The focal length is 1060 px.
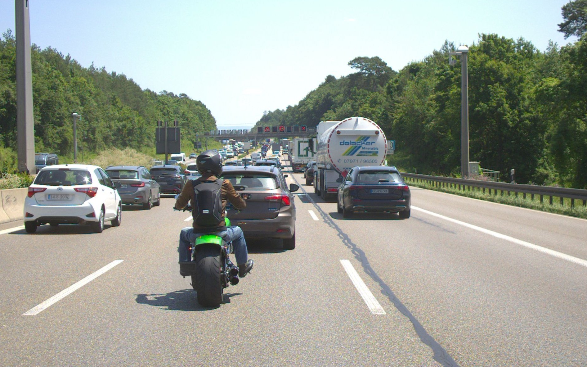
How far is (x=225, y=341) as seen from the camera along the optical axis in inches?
361

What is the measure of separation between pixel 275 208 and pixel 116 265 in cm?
322

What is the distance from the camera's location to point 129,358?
836 centimetres

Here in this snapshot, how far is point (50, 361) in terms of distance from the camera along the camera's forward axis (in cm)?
813

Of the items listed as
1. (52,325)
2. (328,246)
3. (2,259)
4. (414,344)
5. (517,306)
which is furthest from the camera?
(328,246)

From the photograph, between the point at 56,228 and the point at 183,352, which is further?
the point at 56,228

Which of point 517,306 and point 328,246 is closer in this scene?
point 517,306

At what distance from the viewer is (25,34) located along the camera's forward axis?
33742 millimetres

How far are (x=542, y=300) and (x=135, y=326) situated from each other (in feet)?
15.3

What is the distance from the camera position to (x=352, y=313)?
10.8 m

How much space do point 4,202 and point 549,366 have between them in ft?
67.3

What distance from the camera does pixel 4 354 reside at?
841 centimetres

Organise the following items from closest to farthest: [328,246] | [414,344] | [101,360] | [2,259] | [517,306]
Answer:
[101,360] < [414,344] < [517,306] < [2,259] < [328,246]

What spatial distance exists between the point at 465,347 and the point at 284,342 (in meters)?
1.53

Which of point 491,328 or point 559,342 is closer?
point 559,342

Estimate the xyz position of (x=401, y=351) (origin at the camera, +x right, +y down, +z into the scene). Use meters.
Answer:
(0.88, 1.36, 8.68)

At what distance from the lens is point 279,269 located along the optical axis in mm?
15224

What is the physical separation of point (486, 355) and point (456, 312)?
2505mm

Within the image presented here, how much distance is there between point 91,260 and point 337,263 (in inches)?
152

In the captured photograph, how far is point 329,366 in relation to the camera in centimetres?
805

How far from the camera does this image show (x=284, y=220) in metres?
17.7

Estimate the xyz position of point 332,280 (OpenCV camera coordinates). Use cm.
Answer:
(52, 128, 1403)

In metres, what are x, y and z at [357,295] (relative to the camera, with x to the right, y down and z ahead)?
(0.75, 1.29, 12.41)
